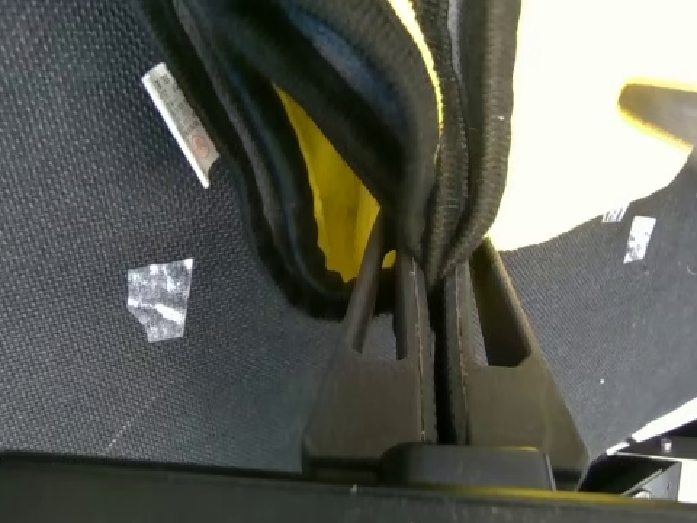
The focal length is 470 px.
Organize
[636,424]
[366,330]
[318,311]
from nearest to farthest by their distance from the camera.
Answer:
[366,330] < [318,311] < [636,424]

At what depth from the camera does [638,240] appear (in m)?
0.24

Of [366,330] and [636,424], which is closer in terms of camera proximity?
[366,330]

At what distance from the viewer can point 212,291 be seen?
0.14m

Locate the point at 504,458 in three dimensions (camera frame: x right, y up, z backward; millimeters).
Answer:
(24, -30, -70)

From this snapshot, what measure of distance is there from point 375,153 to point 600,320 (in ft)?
0.67

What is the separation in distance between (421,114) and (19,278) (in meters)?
0.11

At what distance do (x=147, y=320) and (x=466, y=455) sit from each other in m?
0.10

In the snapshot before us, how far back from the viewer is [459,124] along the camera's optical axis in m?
0.10

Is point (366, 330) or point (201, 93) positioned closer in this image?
point (366, 330)

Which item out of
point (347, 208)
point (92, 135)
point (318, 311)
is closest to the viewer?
point (92, 135)

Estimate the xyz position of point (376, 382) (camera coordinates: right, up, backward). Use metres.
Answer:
(0.005, -0.021, -0.082)

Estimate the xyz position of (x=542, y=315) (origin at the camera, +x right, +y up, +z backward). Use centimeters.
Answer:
(9.5, -2.7, -22.6)

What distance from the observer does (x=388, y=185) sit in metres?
0.11

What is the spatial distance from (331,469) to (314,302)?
0.295ft

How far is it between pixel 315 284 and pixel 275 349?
28 millimetres

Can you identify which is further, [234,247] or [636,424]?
[636,424]

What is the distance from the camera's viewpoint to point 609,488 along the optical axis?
0.42 meters

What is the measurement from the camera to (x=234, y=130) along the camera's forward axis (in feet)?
0.42

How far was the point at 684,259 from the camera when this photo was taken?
268 millimetres

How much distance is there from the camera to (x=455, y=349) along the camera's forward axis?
8.7 cm

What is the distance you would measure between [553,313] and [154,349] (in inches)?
7.15

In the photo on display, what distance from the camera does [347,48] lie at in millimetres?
96
